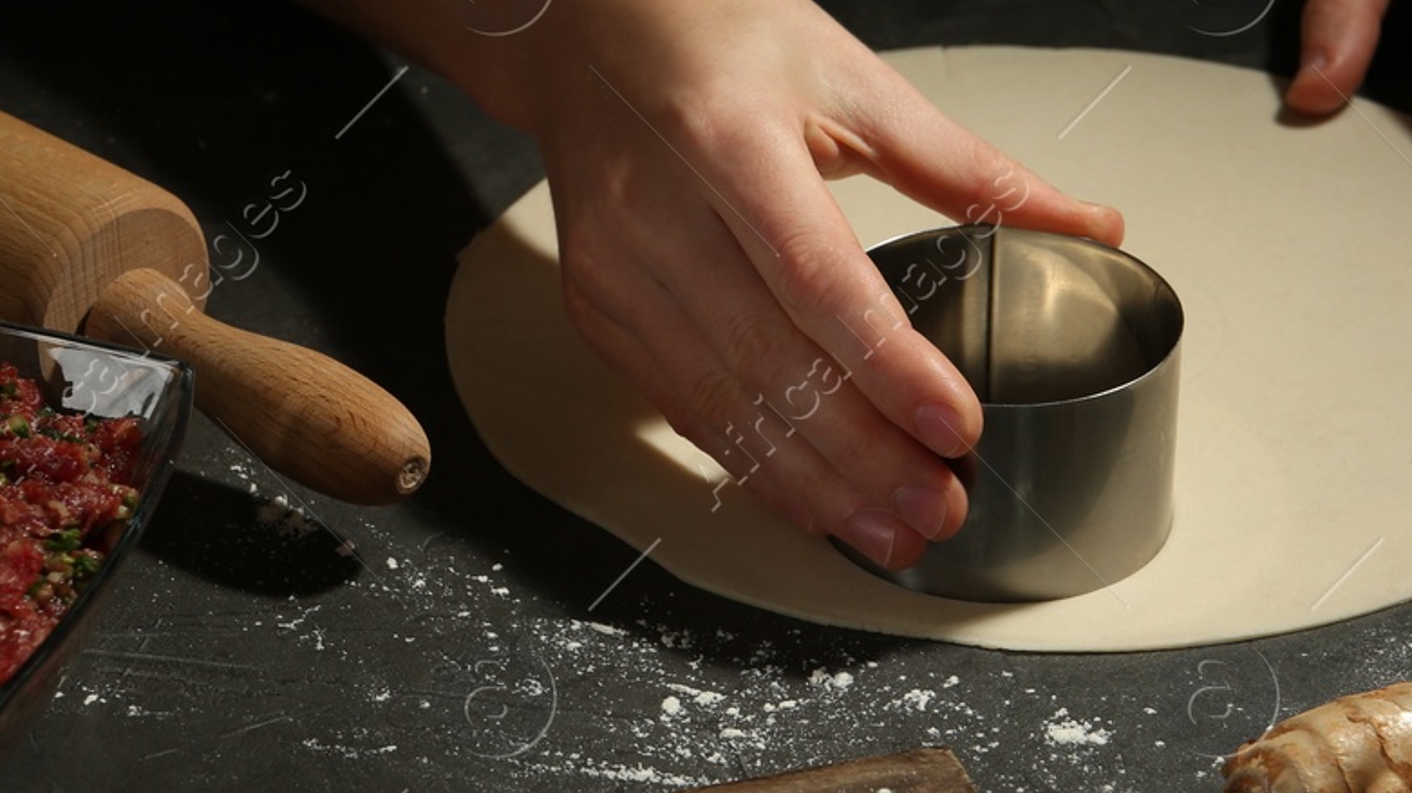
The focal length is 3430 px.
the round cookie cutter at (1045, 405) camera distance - 80.3 centimetres
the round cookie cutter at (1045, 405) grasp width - 9.0 centimetres
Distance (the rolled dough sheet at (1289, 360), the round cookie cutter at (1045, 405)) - 14.7 centimetres
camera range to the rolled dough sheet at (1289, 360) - 93.0 centimetres
